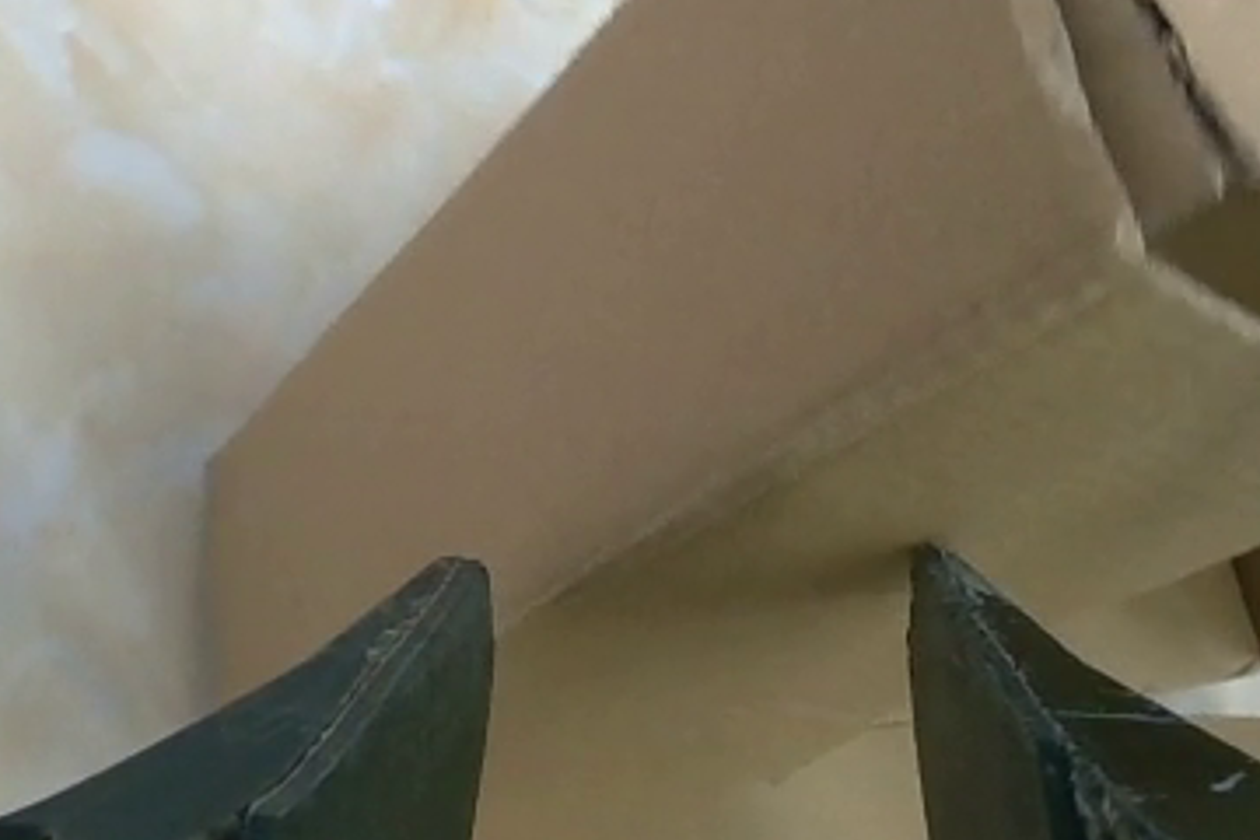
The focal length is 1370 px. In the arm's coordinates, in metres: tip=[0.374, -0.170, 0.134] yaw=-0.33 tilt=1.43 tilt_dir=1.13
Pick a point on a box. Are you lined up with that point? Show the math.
Box: at (1023, 201)
Going straight down, the gripper lands at: (695, 587)
Error right in the picture: about -0.012 m, after correcting for the viewing angle (in raw pixels, the point is right of the landing spot)
Error up in the picture: about 0.010 m
Picture right, in the arm's axes = (cos(yaw), sin(yaw)) = (cos(-0.33), sin(-0.33)) = (0.946, -0.324)
Picture up, in the arm's axes = (-sin(yaw), cos(yaw)) = (0.324, 0.946)
Move = error right * picture right + error up * picture up = -0.012 * (0.946, -0.324) + 0.010 * (0.324, 0.946) = (-0.008, 0.013) m
Target = tip + move = (0.374, -0.170) + (-0.008, 0.013) = (0.366, -0.157) m
Length of the move = sqrt((-0.008)^2 + 0.013^2) = 0.015 m
Lined up (within 0.02 m)? 0.015 < 0.02, so yes
